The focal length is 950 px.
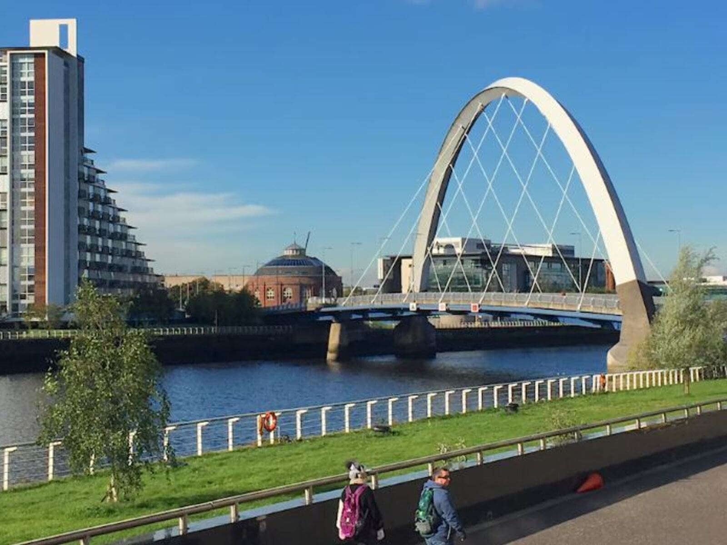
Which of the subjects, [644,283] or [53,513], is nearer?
[53,513]

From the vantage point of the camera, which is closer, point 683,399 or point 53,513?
point 53,513

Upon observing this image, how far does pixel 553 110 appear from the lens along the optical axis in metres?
77.1

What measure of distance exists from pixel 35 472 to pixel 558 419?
608 inches

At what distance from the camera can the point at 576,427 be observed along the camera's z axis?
18.6 m

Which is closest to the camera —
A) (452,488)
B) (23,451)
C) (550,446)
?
(452,488)

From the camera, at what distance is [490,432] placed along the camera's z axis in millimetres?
28234

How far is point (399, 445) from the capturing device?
25.6 m

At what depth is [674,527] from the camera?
1433 cm

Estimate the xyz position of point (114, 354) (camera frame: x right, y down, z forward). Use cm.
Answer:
(-464, 153, 1775)

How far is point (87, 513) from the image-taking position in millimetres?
16641

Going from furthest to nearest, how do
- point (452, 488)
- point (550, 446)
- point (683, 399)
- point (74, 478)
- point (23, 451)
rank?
point (683, 399), point (23, 451), point (74, 478), point (550, 446), point (452, 488)

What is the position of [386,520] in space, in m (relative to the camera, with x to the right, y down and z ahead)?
(0.33, 3.50, 13.45)

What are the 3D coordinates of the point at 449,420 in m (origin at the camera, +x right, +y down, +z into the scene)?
(3.06, 5.27, 33.81)

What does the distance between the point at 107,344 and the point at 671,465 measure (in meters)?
12.2

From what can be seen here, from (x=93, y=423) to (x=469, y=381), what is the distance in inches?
2500

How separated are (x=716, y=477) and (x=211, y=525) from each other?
11.7 meters

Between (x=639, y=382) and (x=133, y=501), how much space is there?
3736 centimetres

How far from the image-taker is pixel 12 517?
56.3ft

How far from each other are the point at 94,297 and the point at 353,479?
8950 mm

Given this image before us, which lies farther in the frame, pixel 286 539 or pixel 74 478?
pixel 74 478

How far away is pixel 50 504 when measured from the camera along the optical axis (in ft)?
61.4

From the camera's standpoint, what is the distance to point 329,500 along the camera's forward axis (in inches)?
504
